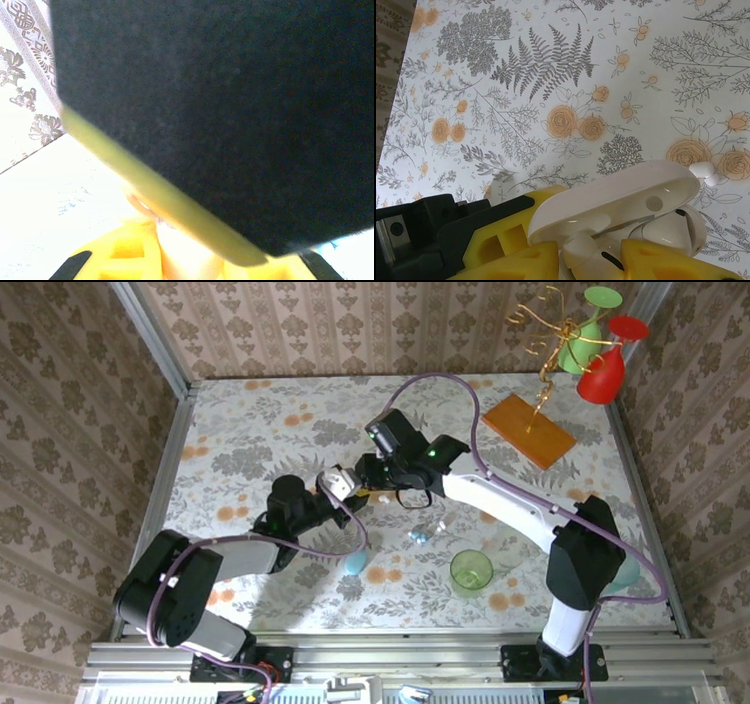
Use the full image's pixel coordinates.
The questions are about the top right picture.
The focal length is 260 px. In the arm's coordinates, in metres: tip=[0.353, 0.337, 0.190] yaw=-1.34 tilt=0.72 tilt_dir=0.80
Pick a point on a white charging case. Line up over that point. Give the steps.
White charging case: at (620, 189)
Where the gripper would land: (589, 253)
Error right in the picture ≈ 0.016 m
Error up in the picture ≈ 0.023 m
Picture right, in the arm's axes = (cos(yaw), sin(yaw)) = (cos(-1.34), sin(-1.34)) = (0.229, -0.973)
Picture up, in the arm's axes = (-sin(yaw), cos(yaw)) = (0.973, 0.229)
Move = error right × picture right + error up × picture up = 0.016 × (0.229, -0.973) + 0.023 × (0.973, 0.229) = (0.026, -0.010) m
Goal = tip + move = (0.353, 0.337) + (0.026, -0.010) = (0.379, 0.327) m
Distance to move = √(0.026² + (-0.010)²) = 0.028 m
Lined up to begin with (within 0.02 m)? 0.028 ≥ 0.02, so no
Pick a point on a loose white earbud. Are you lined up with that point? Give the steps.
Loose white earbud: at (703, 170)
Where the gripper would land: (589, 253)
Error right in the picture ≈ 0.039 m
Error up in the picture ≈ 0.040 m
Picture right, in the arm's axes = (cos(yaw), sin(yaw)) = (cos(-1.34), sin(-1.34)) = (0.229, -0.973)
Picture up, in the arm's axes = (-sin(yaw), cos(yaw)) = (0.973, 0.229)
Move = error right × picture right + error up × picture up = 0.039 × (0.229, -0.973) + 0.040 × (0.973, 0.229) = (0.048, -0.029) m
Goal = tip + move = (0.353, 0.337) + (0.048, -0.029) = (0.401, 0.308) m
Distance to move = √(0.048² + (-0.029)²) = 0.056 m
Lined up (within 0.02 m)? 0.056 ≥ 0.02, so no
